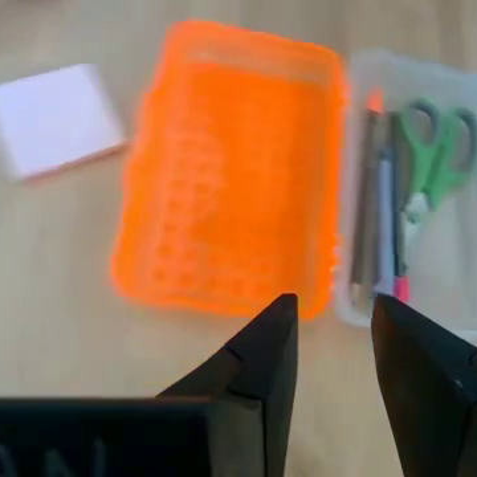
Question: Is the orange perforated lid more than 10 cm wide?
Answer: Yes.

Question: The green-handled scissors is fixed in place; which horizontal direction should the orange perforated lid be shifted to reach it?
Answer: Right.

